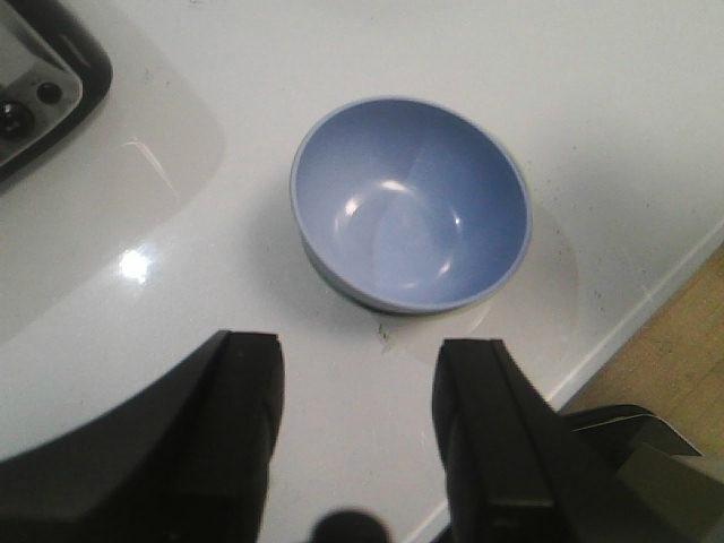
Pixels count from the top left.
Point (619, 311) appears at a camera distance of 0.348m.
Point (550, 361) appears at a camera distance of 0.340m.
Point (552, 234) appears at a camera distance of 0.368m.
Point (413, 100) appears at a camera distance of 0.329m.
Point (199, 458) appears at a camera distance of 0.080m.
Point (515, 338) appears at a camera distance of 0.346m.
